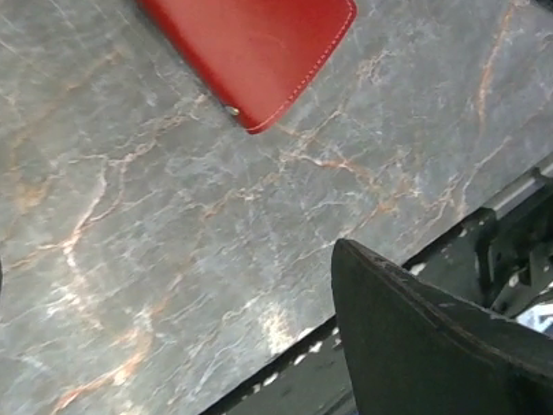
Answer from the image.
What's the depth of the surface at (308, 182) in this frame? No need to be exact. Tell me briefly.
Approximately 31 centimeters.
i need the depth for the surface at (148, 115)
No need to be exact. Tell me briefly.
About 24 centimeters.
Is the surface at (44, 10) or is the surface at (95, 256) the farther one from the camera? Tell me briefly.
Looks like the surface at (95, 256).
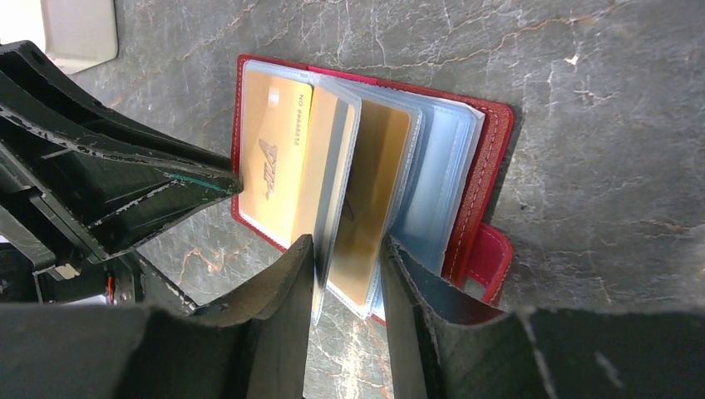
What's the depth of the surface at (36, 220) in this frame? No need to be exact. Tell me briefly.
Approximately 17 centimeters.
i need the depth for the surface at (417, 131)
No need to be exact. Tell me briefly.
About 13 centimeters.
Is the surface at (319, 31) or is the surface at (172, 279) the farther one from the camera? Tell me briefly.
Looks like the surface at (172, 279).
